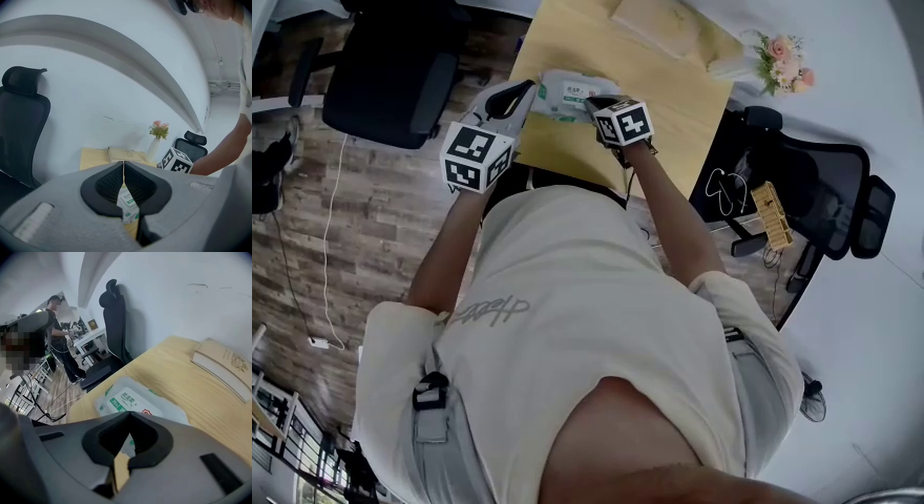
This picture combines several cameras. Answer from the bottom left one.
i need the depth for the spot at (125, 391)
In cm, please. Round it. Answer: 15cm.
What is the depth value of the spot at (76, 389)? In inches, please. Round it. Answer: 62in.
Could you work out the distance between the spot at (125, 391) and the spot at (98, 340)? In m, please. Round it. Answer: 2.41m.
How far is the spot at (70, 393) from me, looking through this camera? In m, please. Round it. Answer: 1.57m.
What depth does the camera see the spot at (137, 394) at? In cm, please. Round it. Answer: 15cm.
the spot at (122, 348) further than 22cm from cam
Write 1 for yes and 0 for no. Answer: 1
